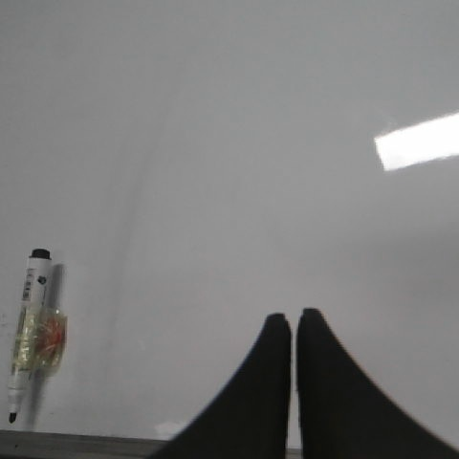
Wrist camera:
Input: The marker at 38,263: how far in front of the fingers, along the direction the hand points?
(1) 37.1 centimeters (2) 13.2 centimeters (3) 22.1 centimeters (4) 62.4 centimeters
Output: (3)
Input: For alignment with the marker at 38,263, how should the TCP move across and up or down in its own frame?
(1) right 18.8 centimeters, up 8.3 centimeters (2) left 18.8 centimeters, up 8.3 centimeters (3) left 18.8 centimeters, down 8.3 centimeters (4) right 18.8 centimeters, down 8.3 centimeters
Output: (3)
